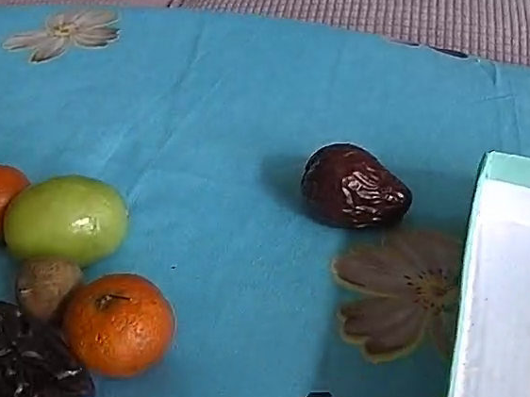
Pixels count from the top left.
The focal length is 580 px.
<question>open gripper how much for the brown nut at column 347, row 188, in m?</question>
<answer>0.041 meters.</answer>
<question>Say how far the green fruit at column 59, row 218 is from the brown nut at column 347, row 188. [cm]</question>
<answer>11.2 centimeters.</answer>
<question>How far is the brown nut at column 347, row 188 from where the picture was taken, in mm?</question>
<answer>218 millimeters.</answer>
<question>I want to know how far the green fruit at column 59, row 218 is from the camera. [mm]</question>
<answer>219 millimeters.</answer>
